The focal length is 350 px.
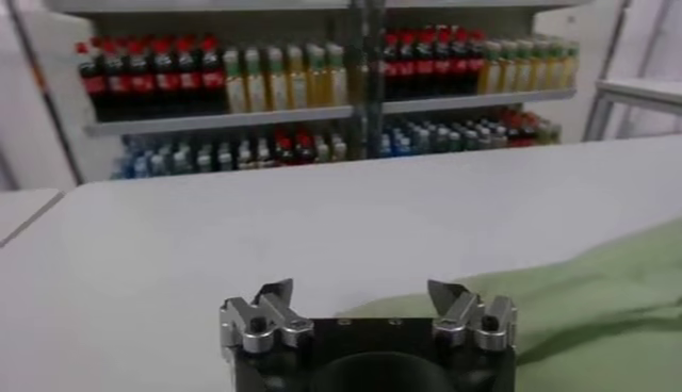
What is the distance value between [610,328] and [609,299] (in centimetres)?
3.6

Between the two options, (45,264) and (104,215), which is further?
(104,215)

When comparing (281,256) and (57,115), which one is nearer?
(281,256)

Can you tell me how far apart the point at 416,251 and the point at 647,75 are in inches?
111.20

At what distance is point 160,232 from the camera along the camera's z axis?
0.427 meters

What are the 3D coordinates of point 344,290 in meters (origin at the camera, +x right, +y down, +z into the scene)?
(0.000, 0.087, 0.337)

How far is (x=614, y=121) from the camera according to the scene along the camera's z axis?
94.83 inches

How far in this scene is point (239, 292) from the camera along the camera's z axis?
336 mm

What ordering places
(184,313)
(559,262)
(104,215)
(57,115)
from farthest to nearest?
1. (57,115)
2. (104,215)
3. (559,262)
4. (184,313)

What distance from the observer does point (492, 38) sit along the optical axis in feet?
4.934

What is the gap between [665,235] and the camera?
409mm

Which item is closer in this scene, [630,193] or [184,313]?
[184,313]

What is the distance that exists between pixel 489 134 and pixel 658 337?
4.248 feet

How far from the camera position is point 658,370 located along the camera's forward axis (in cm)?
25.7

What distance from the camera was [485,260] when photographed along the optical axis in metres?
0.372

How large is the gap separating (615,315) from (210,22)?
1.481 m

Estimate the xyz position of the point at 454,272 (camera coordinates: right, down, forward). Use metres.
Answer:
(0.113, 0.075, 0.357)

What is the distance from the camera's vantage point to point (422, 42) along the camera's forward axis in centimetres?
129.6

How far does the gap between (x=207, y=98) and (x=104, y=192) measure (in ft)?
2.438

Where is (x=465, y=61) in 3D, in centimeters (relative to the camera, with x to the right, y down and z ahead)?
(46.5, -53.0, 133.9)

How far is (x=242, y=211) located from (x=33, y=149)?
5.880 ft

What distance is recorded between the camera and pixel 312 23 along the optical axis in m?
1.406

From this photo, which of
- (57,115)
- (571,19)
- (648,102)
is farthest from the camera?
(571,19)
